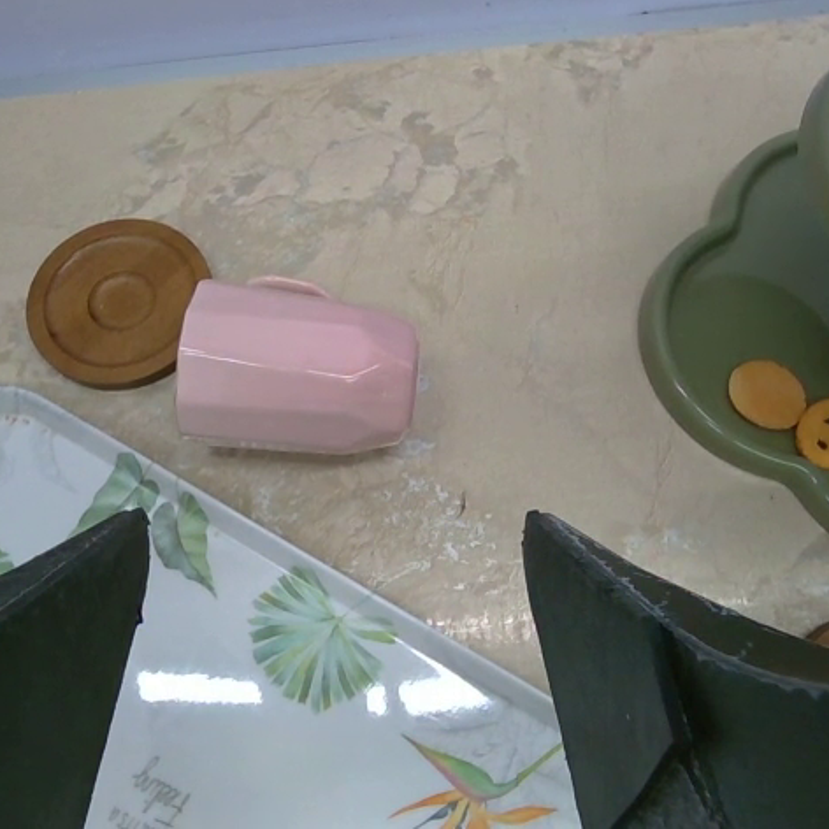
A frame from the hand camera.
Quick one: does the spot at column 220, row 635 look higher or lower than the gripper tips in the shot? Lower.
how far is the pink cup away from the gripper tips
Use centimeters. About 17.4 cm.
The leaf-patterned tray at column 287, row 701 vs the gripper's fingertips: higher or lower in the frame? Lower.
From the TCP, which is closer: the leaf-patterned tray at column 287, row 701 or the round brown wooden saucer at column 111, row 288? The leaf-patterned tray.
